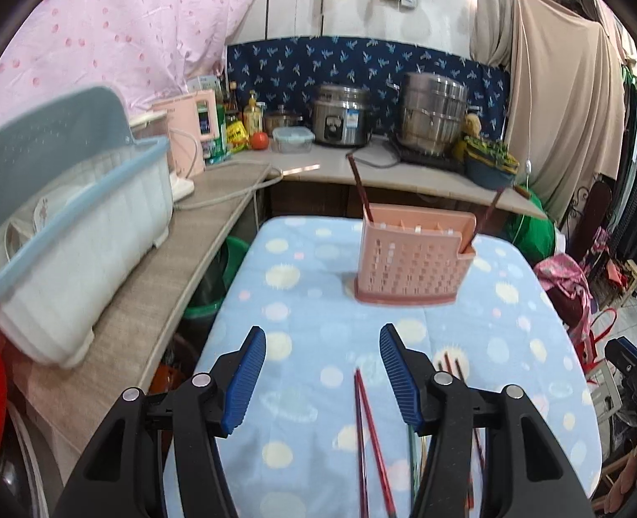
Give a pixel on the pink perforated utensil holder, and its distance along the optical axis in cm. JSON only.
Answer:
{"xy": [412, 263], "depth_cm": 35.2}

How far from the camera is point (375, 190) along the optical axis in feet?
2.699

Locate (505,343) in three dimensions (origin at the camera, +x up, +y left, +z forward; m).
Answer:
(-0.140, -0.314, 0.329)

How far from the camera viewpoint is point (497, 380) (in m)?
0.281

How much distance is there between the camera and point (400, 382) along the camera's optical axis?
85 mm

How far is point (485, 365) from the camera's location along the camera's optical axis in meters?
0.305

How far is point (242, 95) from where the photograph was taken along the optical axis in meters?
1.040

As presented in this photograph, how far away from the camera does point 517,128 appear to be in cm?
85.7

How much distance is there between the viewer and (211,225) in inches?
17.98

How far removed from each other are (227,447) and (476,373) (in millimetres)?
352

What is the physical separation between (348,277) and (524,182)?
1.061 m

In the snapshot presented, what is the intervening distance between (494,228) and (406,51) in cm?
90.5

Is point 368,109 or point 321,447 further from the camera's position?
point 368,109

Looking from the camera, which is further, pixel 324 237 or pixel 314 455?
pixel 324 237

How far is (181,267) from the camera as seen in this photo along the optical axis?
363 mm

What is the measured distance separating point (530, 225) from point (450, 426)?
3.937 ft

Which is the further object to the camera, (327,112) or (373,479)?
(327,112)

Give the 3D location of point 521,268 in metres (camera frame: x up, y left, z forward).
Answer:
(-0.021, -0.500, 0.486)
